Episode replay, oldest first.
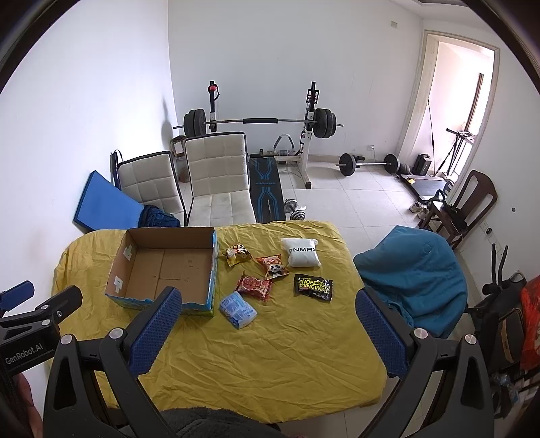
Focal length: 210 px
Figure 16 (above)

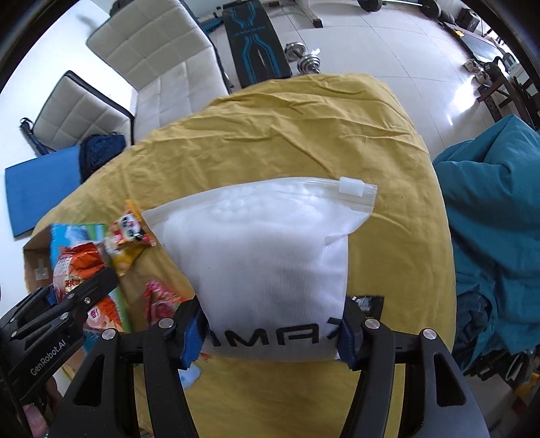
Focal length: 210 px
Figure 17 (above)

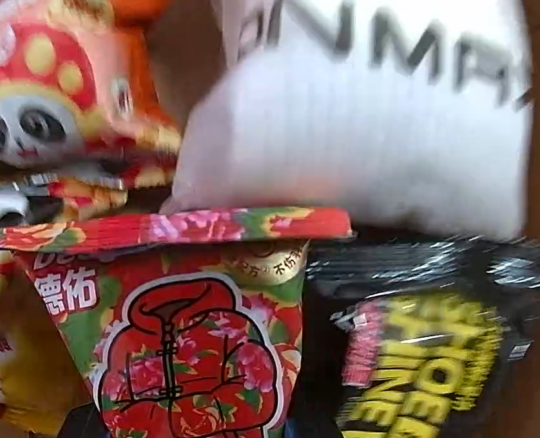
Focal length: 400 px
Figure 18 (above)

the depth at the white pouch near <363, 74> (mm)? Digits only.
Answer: 71
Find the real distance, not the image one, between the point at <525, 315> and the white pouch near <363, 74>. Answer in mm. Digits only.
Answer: 81
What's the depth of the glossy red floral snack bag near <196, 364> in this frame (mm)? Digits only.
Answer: 84
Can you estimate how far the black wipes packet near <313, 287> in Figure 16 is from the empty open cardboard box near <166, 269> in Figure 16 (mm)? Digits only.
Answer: 484
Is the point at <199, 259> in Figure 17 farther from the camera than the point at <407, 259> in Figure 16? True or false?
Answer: false
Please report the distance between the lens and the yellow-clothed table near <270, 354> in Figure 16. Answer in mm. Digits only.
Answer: 475
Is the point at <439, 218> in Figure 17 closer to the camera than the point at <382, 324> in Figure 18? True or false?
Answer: false
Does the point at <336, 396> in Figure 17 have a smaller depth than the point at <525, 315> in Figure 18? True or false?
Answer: false
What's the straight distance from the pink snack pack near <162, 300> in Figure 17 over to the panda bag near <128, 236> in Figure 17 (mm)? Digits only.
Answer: 98
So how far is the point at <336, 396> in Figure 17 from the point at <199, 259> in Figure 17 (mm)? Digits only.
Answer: 268
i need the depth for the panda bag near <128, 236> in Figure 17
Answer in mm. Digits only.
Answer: 234
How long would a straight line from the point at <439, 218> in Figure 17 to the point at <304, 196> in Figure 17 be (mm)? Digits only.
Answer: 196
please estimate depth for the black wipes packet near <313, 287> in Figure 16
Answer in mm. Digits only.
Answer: 605
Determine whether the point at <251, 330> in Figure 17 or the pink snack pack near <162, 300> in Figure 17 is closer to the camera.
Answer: point at <251, 330> in Figure 17
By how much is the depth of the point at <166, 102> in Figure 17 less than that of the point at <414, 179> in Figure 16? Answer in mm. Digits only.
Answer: 1749
